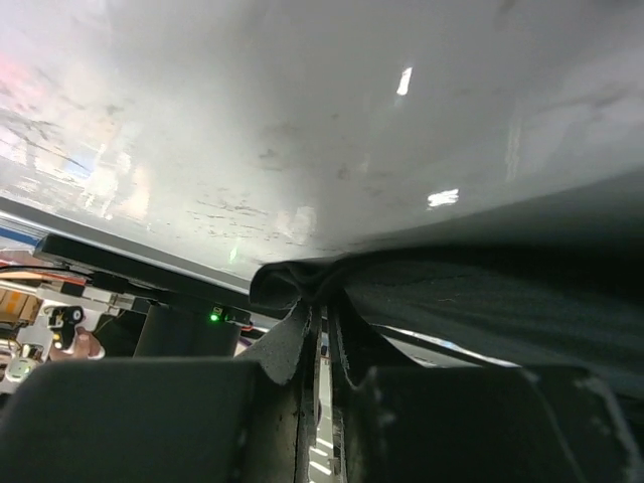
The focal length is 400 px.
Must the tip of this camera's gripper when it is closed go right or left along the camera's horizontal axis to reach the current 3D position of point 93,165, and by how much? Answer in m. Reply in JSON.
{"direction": "left", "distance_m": 0.049}

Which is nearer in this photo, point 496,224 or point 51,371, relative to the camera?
point 51,371

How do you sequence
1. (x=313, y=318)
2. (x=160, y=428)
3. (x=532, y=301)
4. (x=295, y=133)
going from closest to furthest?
(x=160, y=428), (x=295, y=133), (x=532, y=301), (x=313, y=318)

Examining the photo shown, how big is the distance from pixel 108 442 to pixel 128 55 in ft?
0.129

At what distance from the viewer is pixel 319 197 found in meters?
0.072

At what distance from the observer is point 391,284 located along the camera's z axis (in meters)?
0.103

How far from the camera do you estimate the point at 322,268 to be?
5.15 inches

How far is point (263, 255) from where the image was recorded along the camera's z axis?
5.25 inches

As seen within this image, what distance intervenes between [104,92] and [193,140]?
13 mm

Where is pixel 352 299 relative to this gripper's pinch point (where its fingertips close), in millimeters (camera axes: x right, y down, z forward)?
(10, 1, -15)

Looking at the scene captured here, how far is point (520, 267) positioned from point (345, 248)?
42 mm

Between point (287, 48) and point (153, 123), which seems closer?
point (287, 48)

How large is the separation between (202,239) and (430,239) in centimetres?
8.2

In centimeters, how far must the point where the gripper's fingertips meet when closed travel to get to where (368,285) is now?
4.1

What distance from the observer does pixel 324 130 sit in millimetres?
50

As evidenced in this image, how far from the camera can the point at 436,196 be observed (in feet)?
0.198

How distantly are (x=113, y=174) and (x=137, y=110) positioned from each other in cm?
3.7

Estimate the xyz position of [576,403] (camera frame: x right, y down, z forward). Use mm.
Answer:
(20, 13, 32)

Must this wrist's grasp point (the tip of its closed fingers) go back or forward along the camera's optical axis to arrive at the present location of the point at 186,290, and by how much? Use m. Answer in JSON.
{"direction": "forward", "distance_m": 0.085}

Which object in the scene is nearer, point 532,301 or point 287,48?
point 287,48

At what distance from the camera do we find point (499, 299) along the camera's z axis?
8.3 centimetres

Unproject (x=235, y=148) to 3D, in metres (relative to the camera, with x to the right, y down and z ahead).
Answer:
(-0.014, -0.014, 0.060)

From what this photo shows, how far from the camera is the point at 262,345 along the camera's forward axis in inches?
3.49

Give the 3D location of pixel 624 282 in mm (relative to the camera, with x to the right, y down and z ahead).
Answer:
(50, 7, 65)

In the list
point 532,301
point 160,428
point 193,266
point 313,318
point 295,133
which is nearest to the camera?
point 160,428

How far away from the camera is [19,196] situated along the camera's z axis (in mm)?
134
